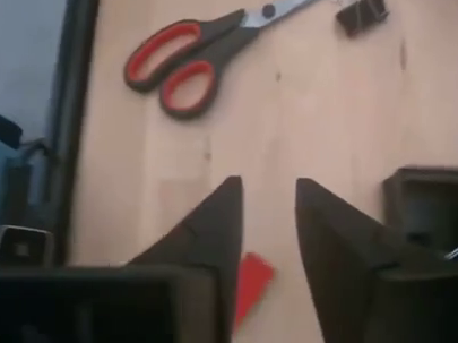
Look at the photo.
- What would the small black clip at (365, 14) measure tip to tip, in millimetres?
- Roughly 34 millimetres
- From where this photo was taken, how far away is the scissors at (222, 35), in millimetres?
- Roughly 259 millimetres
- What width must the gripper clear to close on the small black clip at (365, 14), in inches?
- Roughly 0.8 inches
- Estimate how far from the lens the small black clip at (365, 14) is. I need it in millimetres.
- Roughly 259 millimetres
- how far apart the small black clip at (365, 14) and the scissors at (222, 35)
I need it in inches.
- Roughly 4.1 inches
